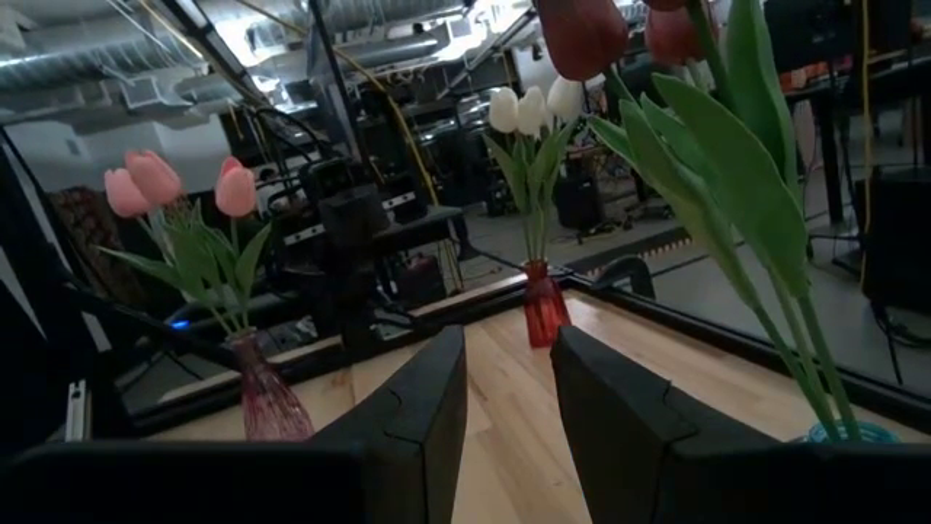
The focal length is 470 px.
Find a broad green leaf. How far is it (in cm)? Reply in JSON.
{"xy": [754, 197], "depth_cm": 16.2}
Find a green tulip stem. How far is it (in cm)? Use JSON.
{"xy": [722, 89], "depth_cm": 16.7}
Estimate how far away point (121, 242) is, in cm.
420.5
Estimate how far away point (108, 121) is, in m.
4.65
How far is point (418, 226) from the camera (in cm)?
64.6
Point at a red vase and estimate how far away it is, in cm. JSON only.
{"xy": [544, 304], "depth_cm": 61.4}
